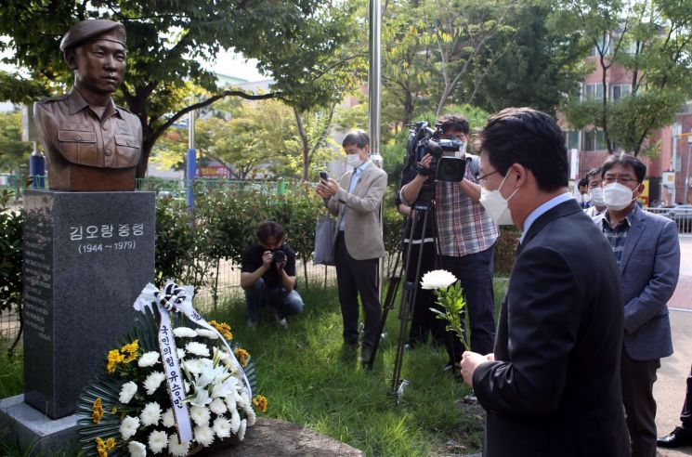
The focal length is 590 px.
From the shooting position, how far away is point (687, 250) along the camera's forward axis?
16.3m

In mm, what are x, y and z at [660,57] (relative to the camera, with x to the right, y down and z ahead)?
(7294, -3970, 13609)

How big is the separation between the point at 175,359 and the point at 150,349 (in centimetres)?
24

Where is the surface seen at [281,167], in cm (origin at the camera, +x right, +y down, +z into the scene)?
(-284, -270, 2606)

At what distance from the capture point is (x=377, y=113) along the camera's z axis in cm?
638

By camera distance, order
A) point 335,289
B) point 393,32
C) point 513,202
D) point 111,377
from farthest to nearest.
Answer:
1. point 393,32
2. point 335,289
3. point 111,377
4. point 513,202

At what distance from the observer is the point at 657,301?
300 cm

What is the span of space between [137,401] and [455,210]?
2.75 metres

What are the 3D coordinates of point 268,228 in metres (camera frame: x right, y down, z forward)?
(-0.74, 0.00, 5.65)

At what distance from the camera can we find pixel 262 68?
878cm

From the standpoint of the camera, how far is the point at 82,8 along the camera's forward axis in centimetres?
652

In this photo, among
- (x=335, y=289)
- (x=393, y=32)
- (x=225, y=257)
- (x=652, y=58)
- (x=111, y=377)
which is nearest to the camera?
(x=111, y=377)

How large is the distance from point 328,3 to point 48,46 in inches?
138

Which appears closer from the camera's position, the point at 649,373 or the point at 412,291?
the point at 649,373

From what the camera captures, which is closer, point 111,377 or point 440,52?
point 111,377

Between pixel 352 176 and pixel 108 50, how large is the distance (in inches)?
89.1

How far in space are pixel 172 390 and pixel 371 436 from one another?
4.50ft

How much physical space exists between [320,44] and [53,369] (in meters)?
6.31

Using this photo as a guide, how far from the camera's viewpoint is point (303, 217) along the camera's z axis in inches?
291

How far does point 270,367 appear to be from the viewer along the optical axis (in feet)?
15.4

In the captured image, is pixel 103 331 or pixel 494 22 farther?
pixel 494 22

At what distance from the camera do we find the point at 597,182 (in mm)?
5395

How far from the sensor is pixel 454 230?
15.1 ft
